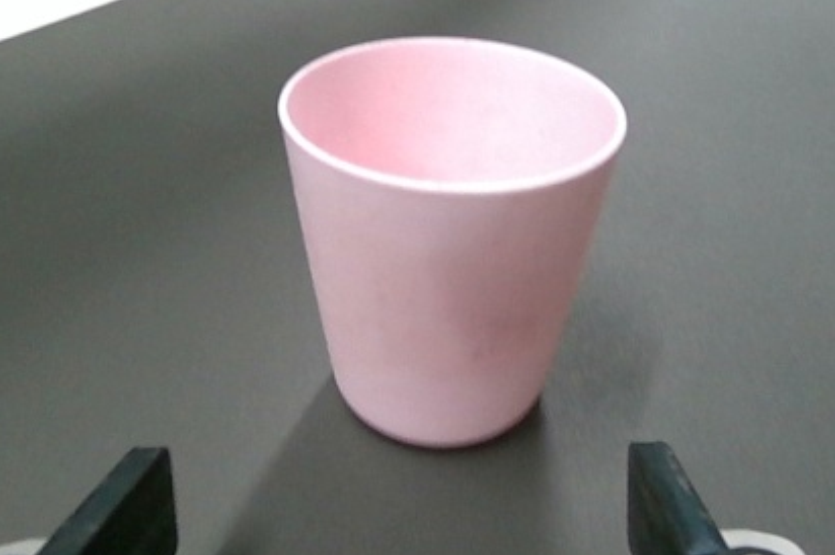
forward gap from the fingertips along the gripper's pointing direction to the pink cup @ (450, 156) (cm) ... 5.3
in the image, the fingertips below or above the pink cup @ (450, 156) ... below
